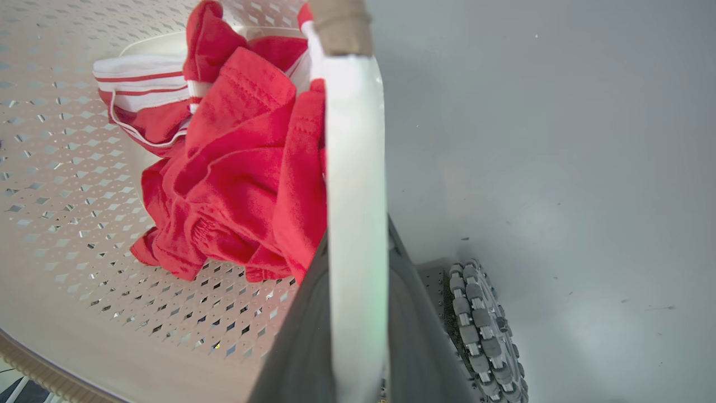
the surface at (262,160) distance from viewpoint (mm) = 150
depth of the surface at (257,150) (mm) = 148
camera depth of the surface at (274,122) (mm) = 148
